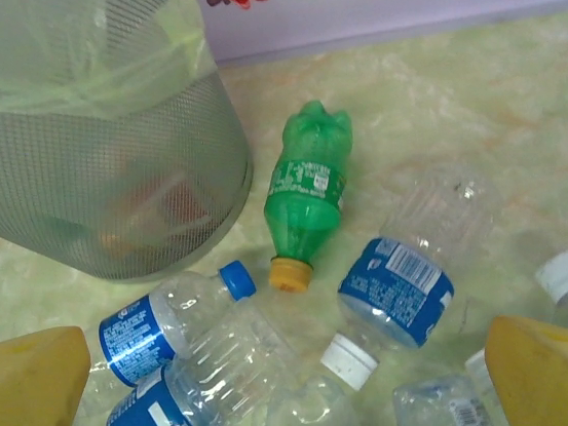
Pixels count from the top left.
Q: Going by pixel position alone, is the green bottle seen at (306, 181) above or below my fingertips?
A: above
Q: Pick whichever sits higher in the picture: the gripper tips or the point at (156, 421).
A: the gripper tips
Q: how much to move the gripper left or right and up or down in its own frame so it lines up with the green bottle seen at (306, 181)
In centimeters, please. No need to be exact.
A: 2 cm right; 5 cm down
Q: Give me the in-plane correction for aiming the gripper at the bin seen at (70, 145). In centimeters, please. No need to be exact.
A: 11 cm left; 0 cm up
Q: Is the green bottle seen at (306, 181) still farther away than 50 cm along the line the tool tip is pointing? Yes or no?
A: no
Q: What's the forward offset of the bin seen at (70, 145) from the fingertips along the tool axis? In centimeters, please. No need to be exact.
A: 13 cm
